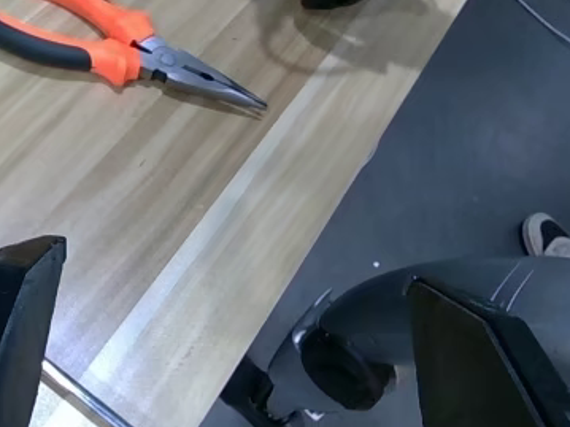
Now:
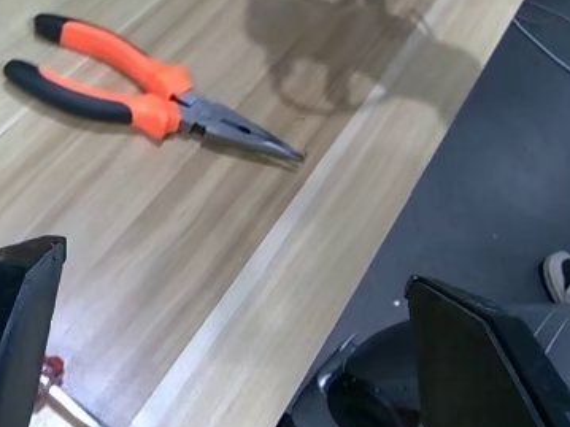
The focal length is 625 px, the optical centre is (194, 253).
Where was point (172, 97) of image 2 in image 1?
[133, 43]
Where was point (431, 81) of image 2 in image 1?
[400, 31]
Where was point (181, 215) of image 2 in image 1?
[141, 163]
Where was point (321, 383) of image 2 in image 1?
[296, 339]
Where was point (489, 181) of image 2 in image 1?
[470, 142]
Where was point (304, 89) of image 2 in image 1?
[269, 37]
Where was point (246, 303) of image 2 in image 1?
[206, 251]
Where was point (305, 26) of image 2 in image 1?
out of view
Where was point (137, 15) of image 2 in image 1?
out of view
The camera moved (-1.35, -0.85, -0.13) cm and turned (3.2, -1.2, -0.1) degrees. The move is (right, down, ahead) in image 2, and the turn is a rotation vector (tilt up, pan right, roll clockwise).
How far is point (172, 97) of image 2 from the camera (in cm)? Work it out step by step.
In image 1: (133, 43)
Lens distortion: small
Without the rotation = (133, 43) rotated by (-3.2, 1.2, 0.1) degrees = (147, 81)
Disparity in x = 147 - 172 = -25 px
Pixels from centre = 147 - 194 = -47 px
Depth = (focal length × move right - pixels from centre × move ahead) / disparity = (625 × (-1.35) - (-47) × (-0.13)) / (-25) = (-843.75 - 6.11) / (-25) = -849.86 / (-25) = 34.0 cm
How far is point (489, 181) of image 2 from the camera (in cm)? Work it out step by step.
In image 1: (470, 142)
Lens distortion: small
Without the rotation = (470, 142) rotated by (-3.2, 1.2, 0.1) degrees = (484, 177)
Disparity in x = 484 - 489 = -5 px, too small to triangulate
Depth by eye ≈ 120.3 cm
